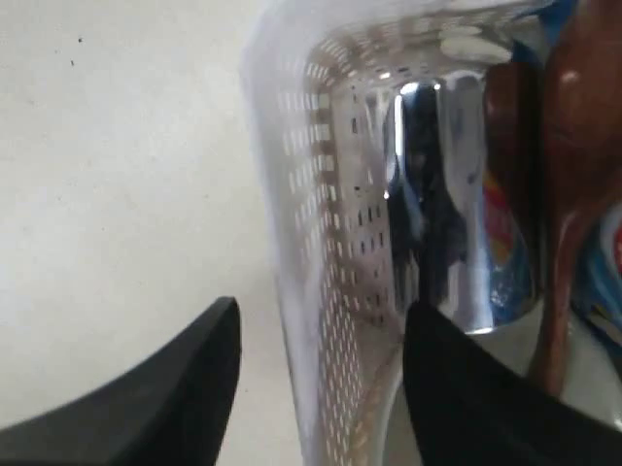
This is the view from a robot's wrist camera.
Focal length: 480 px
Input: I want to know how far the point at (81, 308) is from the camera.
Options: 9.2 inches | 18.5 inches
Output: 9.2 inches
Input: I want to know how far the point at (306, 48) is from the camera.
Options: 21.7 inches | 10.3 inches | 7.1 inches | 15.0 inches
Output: 7.1 inches
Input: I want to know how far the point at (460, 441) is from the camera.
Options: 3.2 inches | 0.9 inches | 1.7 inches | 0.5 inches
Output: 3.2 inches
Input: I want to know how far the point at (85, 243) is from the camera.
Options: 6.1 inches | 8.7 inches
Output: 8.7 inches
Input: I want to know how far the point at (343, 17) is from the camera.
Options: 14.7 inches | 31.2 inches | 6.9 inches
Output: 6.9 inches
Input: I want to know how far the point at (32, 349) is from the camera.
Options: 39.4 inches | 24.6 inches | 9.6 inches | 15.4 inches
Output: 9.6 inches
